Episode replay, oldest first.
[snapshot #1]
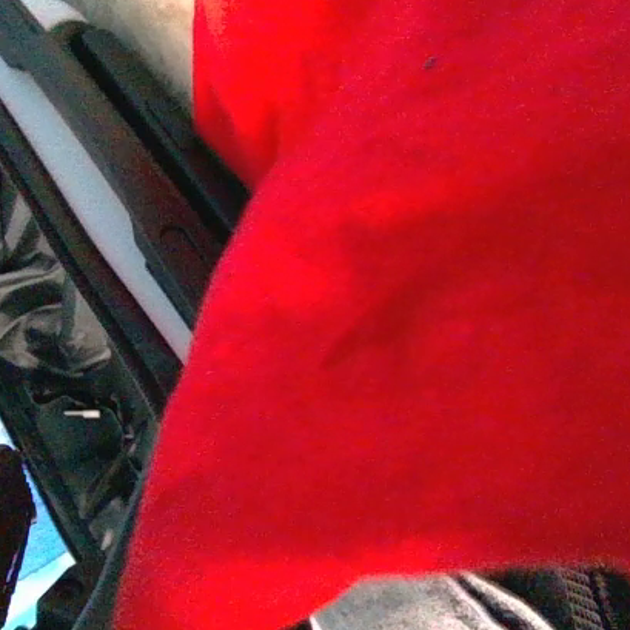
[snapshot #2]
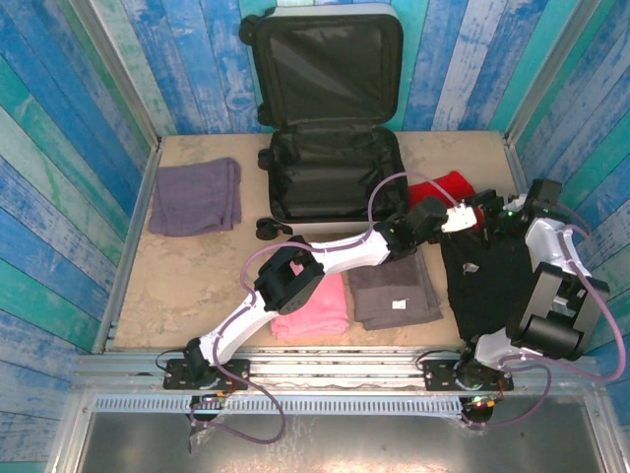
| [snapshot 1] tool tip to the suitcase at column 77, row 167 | 212 millimeters |
